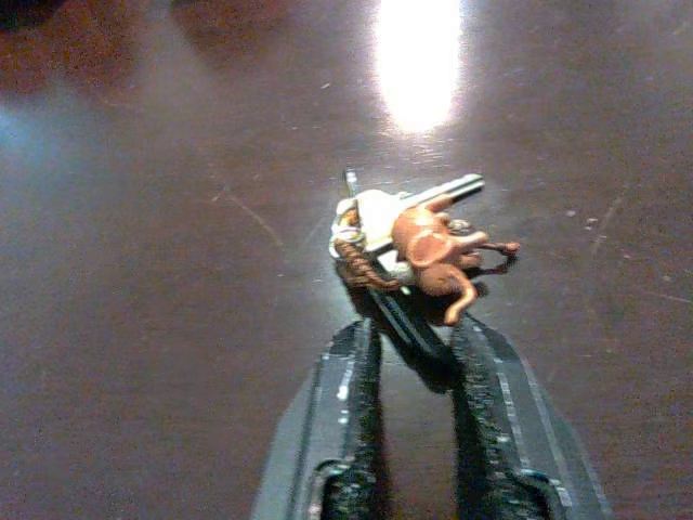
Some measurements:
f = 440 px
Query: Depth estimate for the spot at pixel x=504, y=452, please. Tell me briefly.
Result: Estimated at 7.0 centimeters.
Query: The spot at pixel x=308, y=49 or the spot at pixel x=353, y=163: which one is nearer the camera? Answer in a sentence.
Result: The spot at pixel x=353, y=163 is in front.
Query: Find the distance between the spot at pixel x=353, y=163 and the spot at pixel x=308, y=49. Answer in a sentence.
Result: The distance is about 7.6 centimeters.
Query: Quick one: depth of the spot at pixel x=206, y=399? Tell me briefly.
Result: 11.8 centimeters.
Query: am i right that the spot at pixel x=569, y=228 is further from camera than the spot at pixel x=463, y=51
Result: No
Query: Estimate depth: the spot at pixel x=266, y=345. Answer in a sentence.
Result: The depth is 12.5 centimeters.
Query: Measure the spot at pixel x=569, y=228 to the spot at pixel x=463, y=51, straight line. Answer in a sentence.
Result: It comes to 9.4 centimeters.
